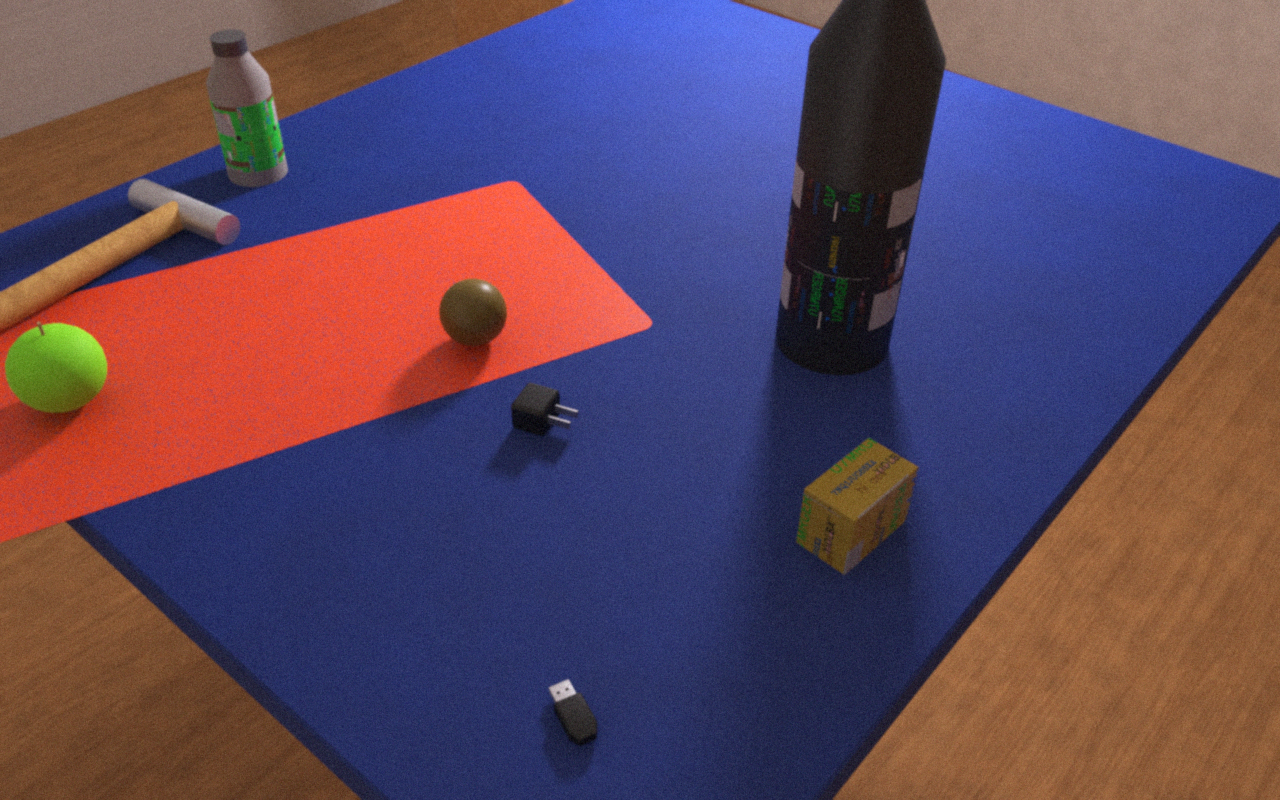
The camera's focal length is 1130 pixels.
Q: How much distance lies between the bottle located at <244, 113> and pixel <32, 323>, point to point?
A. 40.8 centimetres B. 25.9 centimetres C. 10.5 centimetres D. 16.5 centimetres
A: B.
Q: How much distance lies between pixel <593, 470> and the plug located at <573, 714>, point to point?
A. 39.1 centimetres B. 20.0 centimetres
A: B.
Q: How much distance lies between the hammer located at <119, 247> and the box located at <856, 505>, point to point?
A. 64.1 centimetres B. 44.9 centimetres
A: A.
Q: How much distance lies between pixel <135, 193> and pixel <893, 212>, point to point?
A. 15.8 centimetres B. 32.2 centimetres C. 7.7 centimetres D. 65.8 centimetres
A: D.
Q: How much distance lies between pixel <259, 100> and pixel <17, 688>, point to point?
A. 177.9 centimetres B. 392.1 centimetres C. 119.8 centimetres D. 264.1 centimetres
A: C.
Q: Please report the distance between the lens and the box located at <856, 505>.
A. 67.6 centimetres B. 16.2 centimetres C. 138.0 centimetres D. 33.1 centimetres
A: A.
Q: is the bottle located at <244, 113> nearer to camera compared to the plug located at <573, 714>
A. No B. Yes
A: A.
